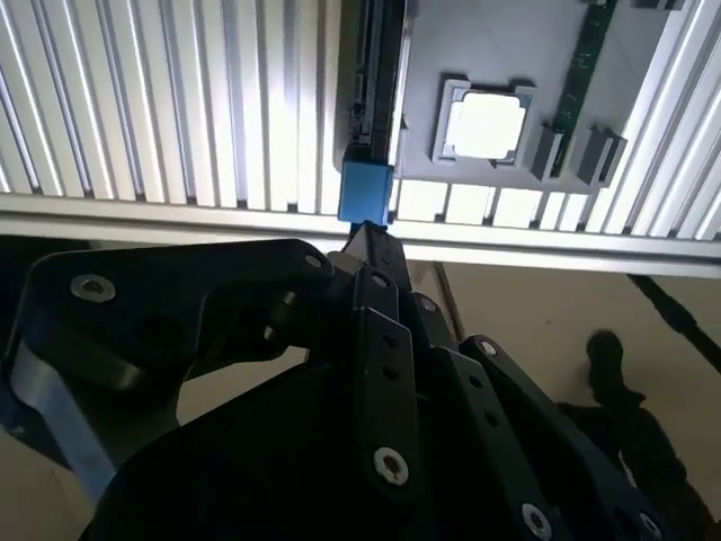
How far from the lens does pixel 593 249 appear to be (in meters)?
0.384

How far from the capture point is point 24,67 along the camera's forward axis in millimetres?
305

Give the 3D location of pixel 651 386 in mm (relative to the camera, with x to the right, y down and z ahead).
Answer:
(1011, 407, 1523)

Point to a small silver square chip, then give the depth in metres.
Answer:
(486,121), 0.301 metres

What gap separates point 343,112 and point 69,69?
0.626ft

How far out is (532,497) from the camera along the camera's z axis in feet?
0.232

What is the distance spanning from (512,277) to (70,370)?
1372mm

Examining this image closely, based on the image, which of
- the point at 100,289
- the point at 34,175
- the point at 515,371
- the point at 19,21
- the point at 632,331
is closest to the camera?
the point at 100,289

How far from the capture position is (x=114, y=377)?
0.064 meters

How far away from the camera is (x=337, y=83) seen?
30.5 centimetres

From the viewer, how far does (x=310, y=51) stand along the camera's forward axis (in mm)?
296

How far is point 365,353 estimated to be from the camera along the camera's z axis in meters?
0.086

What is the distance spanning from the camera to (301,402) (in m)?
0.079

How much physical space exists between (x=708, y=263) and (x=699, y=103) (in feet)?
0.491

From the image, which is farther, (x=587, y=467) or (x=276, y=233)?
(x=276, y=233)

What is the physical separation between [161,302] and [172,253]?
1.6cm

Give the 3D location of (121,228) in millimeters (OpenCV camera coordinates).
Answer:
(-197, -33, 369)

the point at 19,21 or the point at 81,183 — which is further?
the point at 81,183

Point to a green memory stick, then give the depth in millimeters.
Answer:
(581, 67), 282 millimeters
